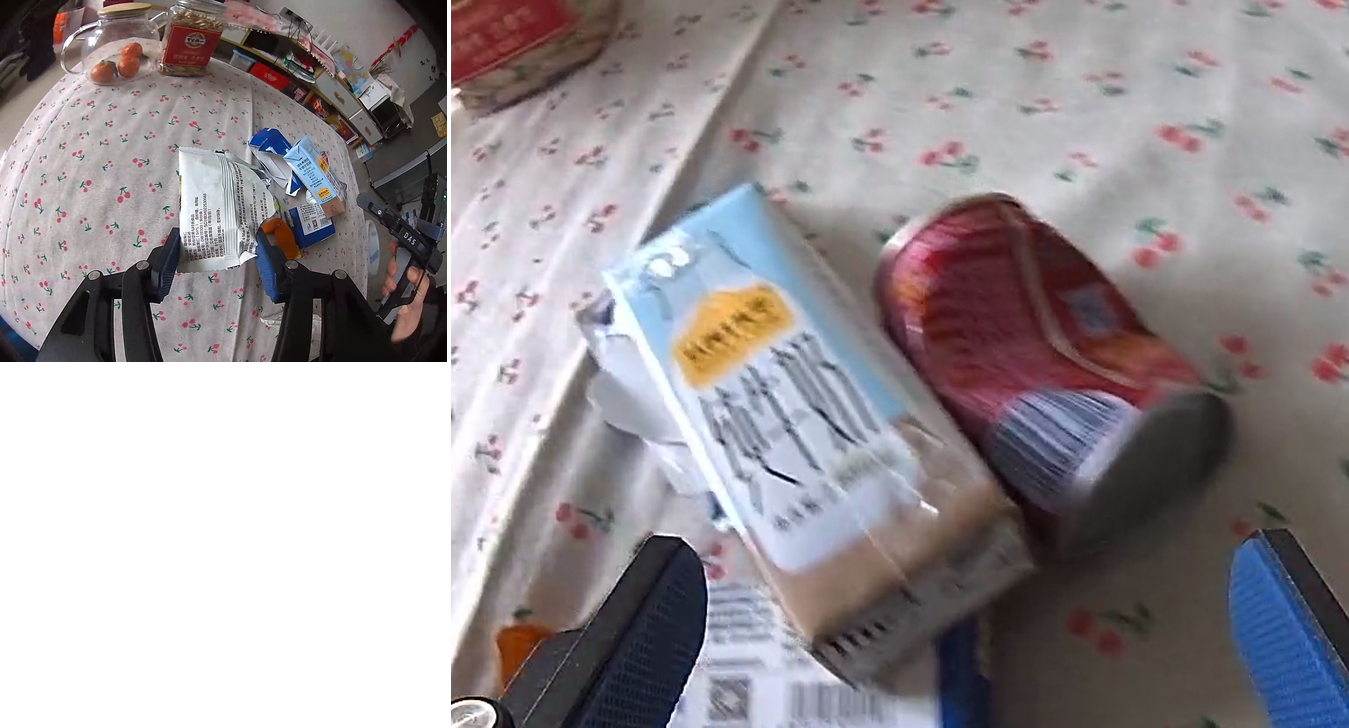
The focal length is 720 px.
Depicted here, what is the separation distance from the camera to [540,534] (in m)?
0.251

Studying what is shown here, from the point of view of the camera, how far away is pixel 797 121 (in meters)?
0.320

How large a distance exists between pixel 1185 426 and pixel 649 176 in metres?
0.249

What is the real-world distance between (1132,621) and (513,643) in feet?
0.602

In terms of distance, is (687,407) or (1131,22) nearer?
(687,407)

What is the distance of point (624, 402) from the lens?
0.249m

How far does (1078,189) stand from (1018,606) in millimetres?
141

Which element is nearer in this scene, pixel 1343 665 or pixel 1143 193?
pixel 1343 665

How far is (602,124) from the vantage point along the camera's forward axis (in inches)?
14.36

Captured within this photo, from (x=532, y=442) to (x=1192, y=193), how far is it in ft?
0.811

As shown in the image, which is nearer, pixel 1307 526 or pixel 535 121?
pixel 1307 526

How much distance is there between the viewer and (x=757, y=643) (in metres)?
0.190

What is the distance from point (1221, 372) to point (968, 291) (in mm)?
80

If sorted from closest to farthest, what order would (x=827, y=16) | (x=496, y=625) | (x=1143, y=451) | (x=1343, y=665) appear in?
(x=1343, y=665), (x=1143, y=451), (x=496, y=625), (x=827, y=16)

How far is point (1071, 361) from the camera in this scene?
17.9 centimetres

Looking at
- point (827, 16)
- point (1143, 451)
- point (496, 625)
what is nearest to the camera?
point (1143, 451)

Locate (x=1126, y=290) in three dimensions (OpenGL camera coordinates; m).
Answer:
(0.069, 0.022, -0.236)

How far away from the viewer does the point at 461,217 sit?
0.365 meters

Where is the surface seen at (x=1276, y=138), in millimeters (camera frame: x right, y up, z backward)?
(130, 77, -246)

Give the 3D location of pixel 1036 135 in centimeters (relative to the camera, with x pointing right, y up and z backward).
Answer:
(4.9, 8.3, -27.9)

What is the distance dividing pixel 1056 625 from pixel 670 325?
0.417 ft

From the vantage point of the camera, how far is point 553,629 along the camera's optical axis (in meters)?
0.235

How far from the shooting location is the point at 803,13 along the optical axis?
35.9 cm
